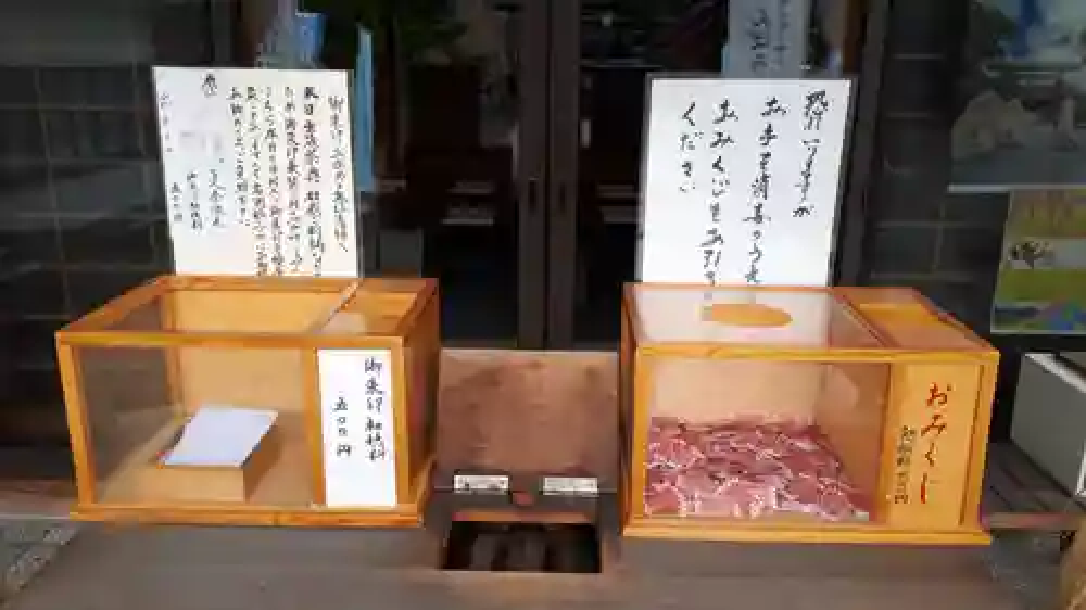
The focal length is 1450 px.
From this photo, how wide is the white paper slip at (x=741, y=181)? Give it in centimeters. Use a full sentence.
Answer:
The physical width of the white paper slip at (x=741, y=181) comes out to 27.0 centimeters.
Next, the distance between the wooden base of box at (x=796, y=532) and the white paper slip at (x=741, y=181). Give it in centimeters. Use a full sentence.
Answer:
The wooden base of box at (x=796, y=532) and the white paper slip at (x=741, y=181) are 45.1 centimeters apart.
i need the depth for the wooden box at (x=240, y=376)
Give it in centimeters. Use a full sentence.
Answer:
From where the picture was taken, the wooden box at (x=240, y=376) is about 186.8 centimeters away.
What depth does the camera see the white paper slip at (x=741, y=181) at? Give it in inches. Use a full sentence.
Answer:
The white paper slip at (x=741, y=181) has a depth from the camera of 72.3 inches.
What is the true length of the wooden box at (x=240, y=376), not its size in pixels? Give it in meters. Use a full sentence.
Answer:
The real-world length of the wooden box at (x=240, y=376) comes to approximately 0.438 meters.
